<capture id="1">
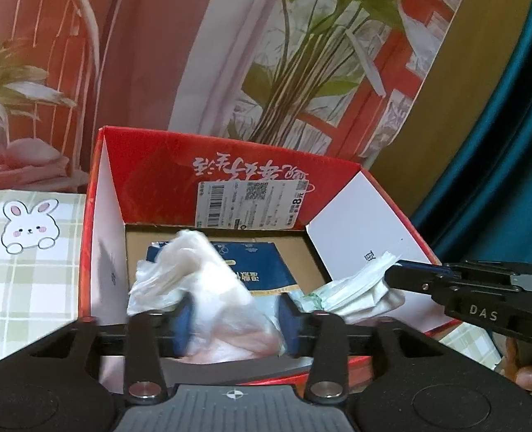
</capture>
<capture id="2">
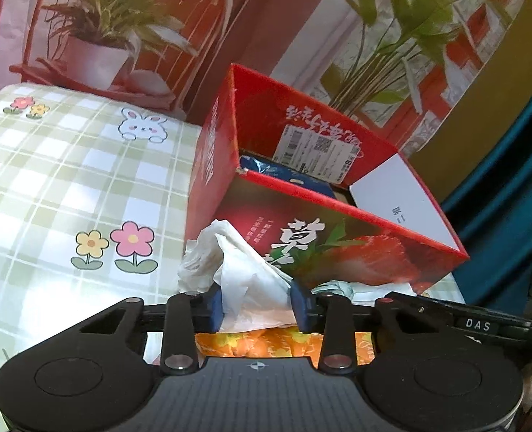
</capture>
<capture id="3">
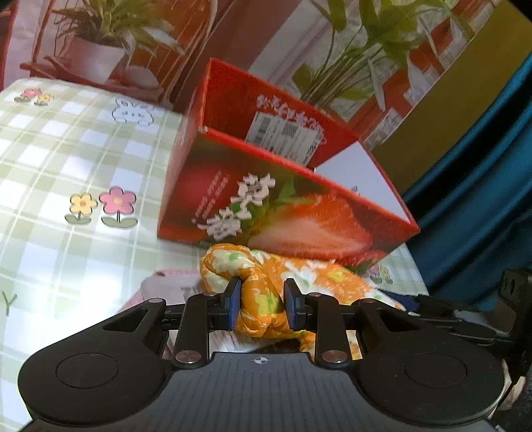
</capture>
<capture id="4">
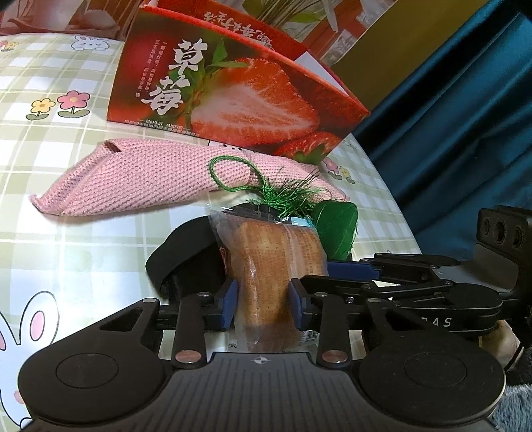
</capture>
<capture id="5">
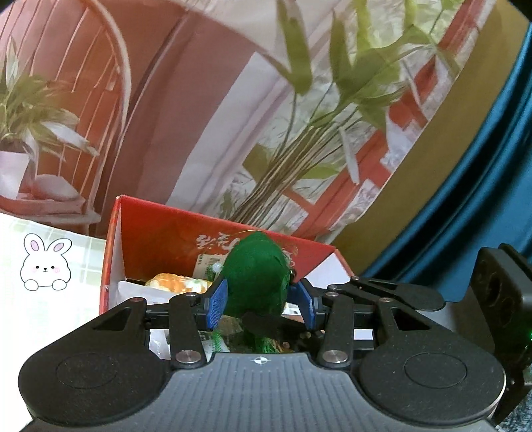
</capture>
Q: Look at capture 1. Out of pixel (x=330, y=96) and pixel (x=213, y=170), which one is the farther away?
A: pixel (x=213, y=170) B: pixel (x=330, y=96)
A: B
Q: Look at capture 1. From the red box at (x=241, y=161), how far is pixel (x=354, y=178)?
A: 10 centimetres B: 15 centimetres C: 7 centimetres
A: B
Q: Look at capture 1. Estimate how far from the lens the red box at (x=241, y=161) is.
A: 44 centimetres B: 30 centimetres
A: B
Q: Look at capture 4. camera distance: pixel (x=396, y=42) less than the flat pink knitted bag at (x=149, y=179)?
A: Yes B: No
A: B
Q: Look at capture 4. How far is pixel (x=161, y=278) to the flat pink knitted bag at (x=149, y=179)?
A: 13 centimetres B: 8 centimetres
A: B
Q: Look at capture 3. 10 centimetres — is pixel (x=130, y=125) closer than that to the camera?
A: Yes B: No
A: B
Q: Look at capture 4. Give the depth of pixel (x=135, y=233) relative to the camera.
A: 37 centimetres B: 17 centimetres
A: B
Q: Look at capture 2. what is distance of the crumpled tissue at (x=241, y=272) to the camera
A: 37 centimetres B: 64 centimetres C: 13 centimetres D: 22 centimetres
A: C
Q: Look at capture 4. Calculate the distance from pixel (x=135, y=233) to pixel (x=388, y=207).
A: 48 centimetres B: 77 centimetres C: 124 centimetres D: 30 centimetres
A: A
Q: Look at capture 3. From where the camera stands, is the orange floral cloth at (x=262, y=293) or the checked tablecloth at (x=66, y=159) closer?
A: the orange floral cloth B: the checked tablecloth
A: A
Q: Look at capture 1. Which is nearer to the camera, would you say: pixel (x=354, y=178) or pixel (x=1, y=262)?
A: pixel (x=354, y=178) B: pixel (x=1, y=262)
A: B
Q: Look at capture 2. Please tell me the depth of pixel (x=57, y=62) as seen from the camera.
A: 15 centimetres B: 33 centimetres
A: B
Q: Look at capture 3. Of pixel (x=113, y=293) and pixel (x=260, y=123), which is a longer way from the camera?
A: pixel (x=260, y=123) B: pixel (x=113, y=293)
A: A
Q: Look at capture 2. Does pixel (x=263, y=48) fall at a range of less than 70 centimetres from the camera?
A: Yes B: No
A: A
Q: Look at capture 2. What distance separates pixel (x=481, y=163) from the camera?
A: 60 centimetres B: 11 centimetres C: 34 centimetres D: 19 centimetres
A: A
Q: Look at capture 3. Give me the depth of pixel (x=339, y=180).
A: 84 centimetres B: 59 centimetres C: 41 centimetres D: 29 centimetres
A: C
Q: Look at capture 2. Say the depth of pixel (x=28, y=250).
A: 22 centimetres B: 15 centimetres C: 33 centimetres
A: B
